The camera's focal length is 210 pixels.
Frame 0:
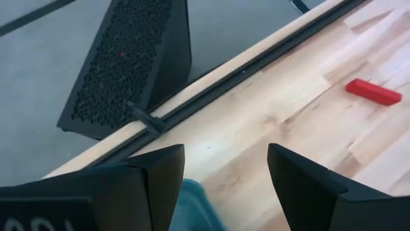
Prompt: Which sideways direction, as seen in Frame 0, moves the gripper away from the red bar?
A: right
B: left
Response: B: left

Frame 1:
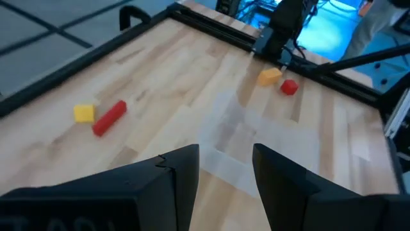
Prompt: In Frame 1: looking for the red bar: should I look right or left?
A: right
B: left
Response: B: left

